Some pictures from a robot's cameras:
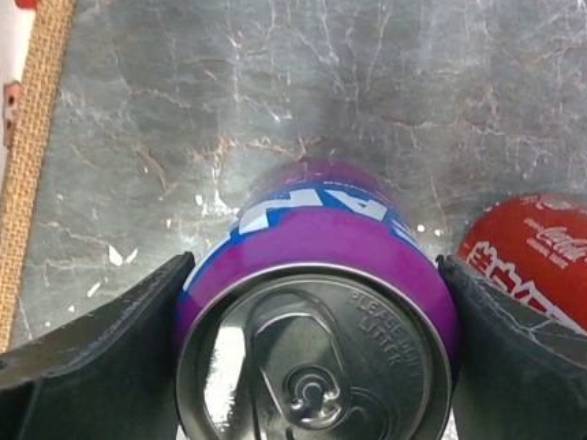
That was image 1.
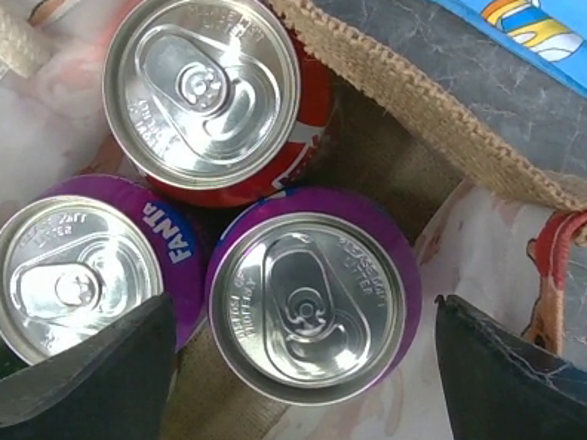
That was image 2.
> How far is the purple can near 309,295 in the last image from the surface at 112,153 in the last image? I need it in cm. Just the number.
11.1
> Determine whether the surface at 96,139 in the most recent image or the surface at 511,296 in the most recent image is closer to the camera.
surface at 511,296 in the most recent image
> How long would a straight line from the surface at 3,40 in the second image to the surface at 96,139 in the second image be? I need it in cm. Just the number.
7.4
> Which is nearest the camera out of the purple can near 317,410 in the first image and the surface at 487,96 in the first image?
purple can near 317,410 in the first image
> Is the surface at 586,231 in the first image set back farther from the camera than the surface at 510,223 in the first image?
no
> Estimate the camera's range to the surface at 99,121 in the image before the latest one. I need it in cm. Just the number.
20.6
